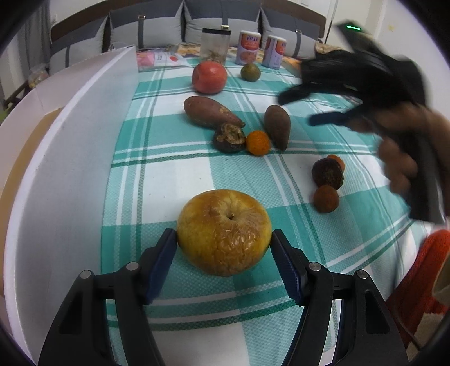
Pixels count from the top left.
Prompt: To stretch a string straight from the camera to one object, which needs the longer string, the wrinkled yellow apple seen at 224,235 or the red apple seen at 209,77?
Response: The red apple

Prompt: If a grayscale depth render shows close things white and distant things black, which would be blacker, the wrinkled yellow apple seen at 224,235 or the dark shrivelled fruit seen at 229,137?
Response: The dark shrivelled fruit

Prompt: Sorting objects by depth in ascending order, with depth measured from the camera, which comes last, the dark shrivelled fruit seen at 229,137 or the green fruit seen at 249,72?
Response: The green fruit

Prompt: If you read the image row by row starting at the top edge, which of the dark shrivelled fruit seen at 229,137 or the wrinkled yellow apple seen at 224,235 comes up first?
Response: The dark shrivelled fruit

